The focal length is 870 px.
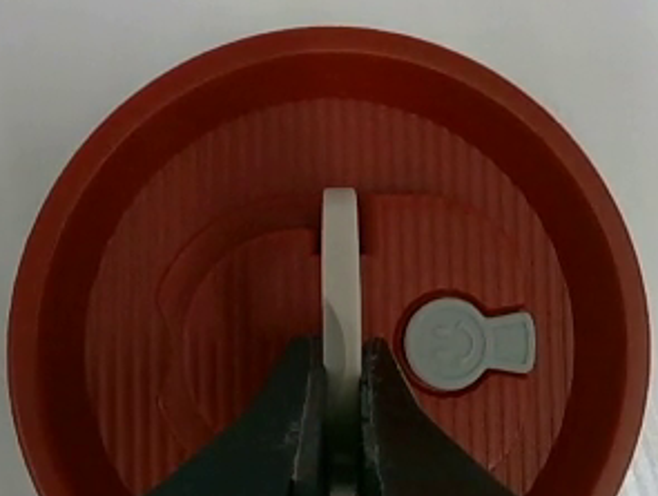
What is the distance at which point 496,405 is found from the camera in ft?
0.499

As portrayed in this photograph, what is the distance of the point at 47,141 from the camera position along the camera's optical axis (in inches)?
8.75

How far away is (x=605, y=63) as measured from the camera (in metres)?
0.247

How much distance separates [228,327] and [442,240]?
0.137 ft

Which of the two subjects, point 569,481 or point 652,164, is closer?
point 569,481

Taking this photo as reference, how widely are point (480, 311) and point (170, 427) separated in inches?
2.35

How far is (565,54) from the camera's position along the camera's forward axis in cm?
24.6

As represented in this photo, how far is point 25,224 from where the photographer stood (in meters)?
0.219

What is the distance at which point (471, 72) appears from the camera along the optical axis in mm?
157

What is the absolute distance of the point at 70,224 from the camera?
0.152 meters

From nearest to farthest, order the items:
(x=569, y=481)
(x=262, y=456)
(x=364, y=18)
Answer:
1. (x=262, y=456)
2. (x=569, y=481)
3. (x=364, y=18)

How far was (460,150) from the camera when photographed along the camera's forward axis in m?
0.162

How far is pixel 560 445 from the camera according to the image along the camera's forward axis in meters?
0.155

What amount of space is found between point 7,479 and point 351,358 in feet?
0.395

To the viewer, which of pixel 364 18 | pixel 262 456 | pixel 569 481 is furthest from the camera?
pixel 364 18

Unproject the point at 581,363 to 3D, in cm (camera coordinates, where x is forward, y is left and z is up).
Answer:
(15.8, -4.6, -2.1)

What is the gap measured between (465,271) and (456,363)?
1.6 cm

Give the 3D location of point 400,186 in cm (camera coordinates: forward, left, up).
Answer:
(15.9, -1.3, 1.1)

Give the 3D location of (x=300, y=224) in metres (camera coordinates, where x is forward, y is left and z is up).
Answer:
(0.159, 0.005, 0.004)

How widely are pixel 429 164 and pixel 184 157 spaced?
46mm

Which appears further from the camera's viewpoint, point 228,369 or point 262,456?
point 228,369

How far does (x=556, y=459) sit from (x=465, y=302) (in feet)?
0.108

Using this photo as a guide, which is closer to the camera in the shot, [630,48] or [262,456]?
[262,456]
